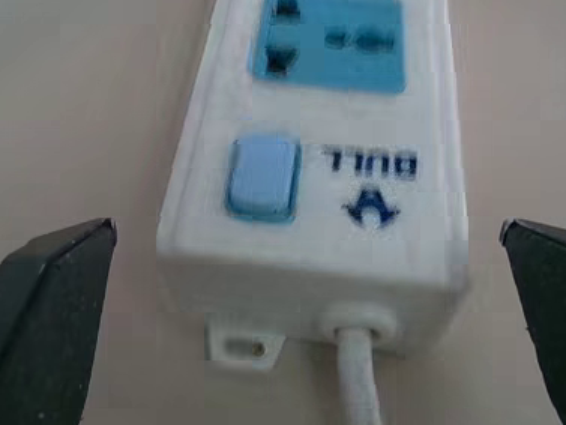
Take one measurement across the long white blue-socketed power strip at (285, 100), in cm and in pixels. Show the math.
True size ≈ 5.3 cm
Endpoints: (191, 100), (455, 100)
Size in the image = 455 − 191 = 264 px
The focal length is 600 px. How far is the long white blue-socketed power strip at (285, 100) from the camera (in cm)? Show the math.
Distance = focal length × true size ÷ size in the image = 600 × 5.3 ÷ 264 = 12.0 cm
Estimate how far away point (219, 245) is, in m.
0.101
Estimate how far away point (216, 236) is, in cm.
10.2
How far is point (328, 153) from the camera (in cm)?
10.7
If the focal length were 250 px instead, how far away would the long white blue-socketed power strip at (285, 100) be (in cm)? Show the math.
Distance = focal length × true size ÷ size in the image = 250 × 5.3 ÷ 264 = 5.0 cm
